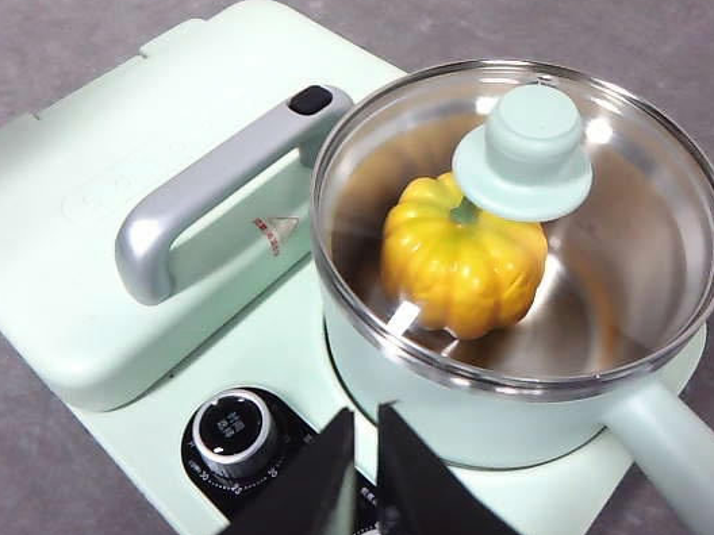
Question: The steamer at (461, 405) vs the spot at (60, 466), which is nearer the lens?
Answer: The steamer at (461, 405).

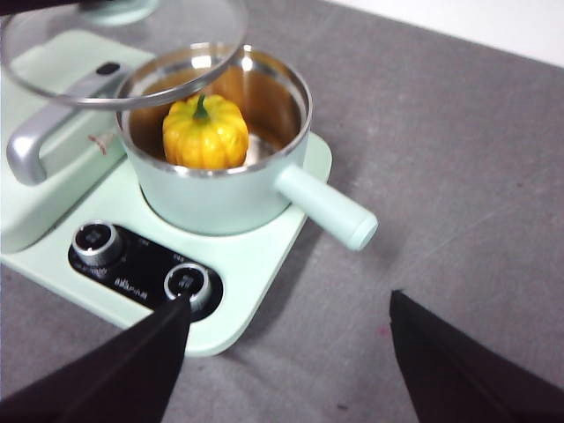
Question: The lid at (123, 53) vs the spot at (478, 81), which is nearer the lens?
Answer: The lid at (123, 53).

